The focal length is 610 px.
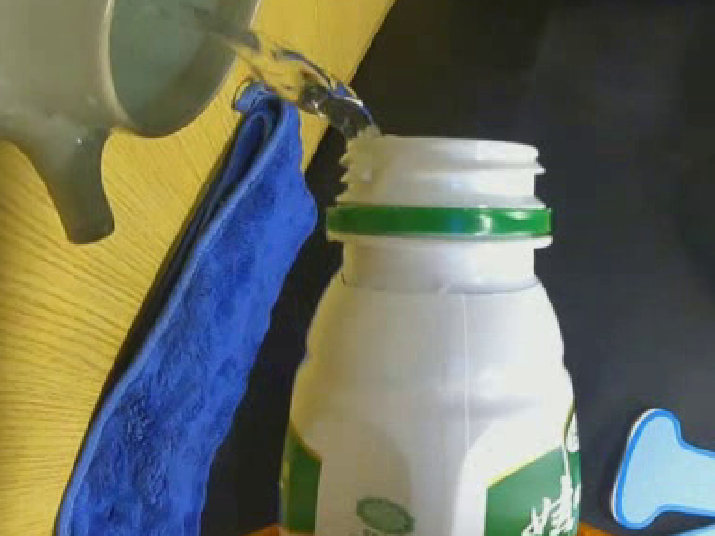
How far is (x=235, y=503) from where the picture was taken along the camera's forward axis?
439 millimetres

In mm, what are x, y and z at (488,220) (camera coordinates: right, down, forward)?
(19, -8, 83)

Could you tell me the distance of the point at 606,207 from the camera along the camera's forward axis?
1.621 feet

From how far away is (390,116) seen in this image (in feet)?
1.752

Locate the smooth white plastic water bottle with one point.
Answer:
[427, 482]

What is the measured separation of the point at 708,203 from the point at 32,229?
0.548 m

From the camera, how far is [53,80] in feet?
0.270

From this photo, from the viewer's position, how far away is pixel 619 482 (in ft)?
1.365

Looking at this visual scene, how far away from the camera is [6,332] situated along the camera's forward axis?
0.183 metres

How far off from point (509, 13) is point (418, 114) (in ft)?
0.570

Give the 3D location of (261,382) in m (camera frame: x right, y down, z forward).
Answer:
(-0.078, 0.104, 0.467)

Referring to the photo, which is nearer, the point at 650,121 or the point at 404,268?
the point at 404,268

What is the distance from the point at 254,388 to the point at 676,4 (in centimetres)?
63.8

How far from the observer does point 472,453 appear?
3.15 inches

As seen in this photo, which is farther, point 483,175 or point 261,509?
point 261,509

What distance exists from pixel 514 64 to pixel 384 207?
529 mm

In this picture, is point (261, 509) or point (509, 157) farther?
point (261, 509)

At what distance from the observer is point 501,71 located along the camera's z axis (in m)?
0.541
